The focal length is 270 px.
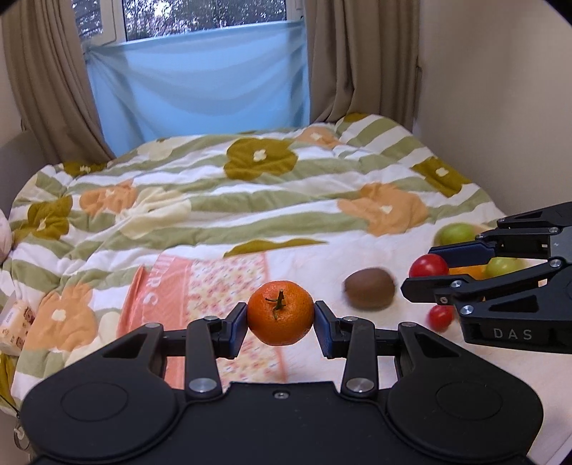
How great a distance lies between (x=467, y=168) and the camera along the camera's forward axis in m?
1.009

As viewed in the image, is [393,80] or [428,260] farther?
[393,80]

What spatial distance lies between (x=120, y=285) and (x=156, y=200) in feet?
1.060

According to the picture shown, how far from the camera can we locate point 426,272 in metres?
0.163

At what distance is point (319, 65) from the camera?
103.3 cm

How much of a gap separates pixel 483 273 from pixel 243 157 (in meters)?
0.835

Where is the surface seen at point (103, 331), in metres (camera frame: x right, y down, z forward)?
(-0.416, 0.192, 0.498)

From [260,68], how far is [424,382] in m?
1.492

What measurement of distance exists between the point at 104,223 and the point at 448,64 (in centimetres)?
161.9

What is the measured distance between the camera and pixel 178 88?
1133mm

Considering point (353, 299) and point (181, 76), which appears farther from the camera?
point (181, 76)

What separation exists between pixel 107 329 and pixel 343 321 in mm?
601

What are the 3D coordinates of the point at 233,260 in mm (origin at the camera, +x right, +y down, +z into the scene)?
(-69, 17, 377)

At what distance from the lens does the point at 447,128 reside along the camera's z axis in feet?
3.488

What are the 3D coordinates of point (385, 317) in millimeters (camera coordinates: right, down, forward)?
(124, 83, 296)

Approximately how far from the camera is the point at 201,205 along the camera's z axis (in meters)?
0.750

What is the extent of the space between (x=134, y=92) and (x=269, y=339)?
1491mm

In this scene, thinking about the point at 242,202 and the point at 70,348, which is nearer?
the point at 70,348

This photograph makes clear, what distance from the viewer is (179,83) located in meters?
1.119

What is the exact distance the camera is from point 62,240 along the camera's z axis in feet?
2.148

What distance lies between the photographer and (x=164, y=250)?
2.231 ft

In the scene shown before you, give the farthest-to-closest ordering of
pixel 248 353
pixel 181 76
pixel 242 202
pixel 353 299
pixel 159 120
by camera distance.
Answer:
pixel 159 120, pixel 181 76, pixel 242 202, pixel 353 299, pixel 248 353

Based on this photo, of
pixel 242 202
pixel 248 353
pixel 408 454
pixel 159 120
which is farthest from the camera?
pixel 159 120
